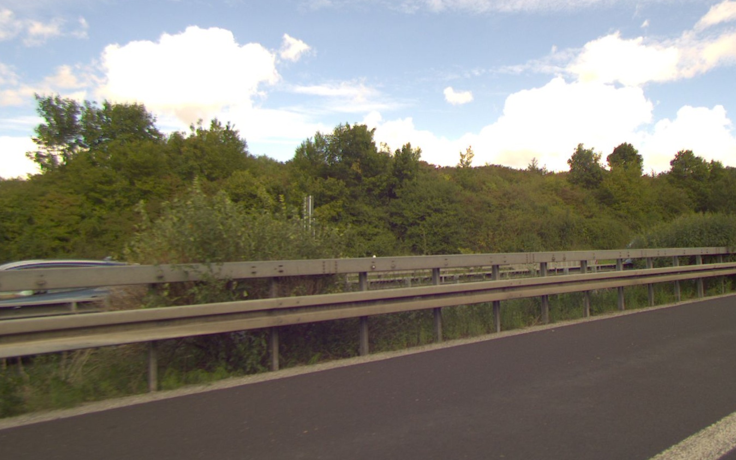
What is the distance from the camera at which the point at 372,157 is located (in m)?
46.9

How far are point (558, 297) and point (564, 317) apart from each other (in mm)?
402

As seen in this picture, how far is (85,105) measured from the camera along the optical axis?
44286 millimetres

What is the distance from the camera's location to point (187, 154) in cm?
4397

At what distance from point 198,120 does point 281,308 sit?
42.7 metres

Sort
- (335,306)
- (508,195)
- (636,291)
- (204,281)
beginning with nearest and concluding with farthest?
(204,281), (335,306), (636,291), (508,195)

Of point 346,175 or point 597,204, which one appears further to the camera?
point 597,204

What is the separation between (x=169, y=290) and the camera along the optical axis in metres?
6.08

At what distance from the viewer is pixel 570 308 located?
10155mm

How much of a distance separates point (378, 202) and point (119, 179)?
2020 centimetres

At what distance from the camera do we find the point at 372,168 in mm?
47998

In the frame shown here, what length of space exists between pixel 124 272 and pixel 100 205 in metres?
38.9

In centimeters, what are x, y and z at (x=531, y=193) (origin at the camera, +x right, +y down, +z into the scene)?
(1767, -371, 5701)

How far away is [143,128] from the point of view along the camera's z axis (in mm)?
44404

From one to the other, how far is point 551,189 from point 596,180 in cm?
857

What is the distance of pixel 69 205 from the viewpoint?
1532 inches

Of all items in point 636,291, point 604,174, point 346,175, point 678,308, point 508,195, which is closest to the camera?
point 678,308

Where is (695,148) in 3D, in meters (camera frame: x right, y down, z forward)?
(45.99, -11.03, 71.84)

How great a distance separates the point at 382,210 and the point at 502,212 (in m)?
13.0

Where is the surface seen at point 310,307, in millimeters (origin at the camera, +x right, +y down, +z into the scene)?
(-665, 887, 6528)

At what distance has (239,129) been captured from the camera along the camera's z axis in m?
48.7

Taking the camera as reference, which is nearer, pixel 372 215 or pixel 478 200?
pixel 372 215

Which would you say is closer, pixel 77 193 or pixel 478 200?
pixel 77 193
